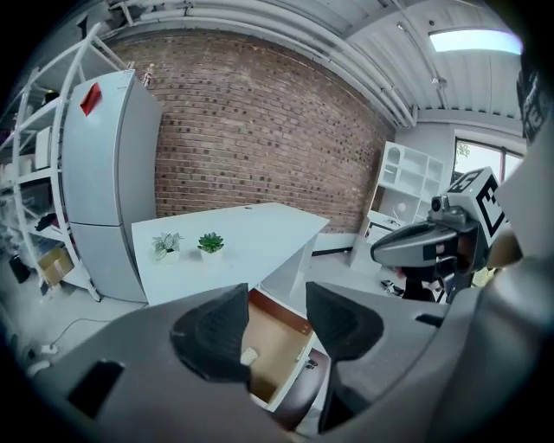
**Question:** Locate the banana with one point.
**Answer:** The camera can't see the banana from here.

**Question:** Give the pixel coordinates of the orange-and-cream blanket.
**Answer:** This image doesn't seem to have an orange-and-cream blanket in it.

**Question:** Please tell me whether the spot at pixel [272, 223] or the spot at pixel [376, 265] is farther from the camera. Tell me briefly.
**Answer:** the spot at pixel [376, 265]

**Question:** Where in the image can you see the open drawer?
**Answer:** [275, 338]

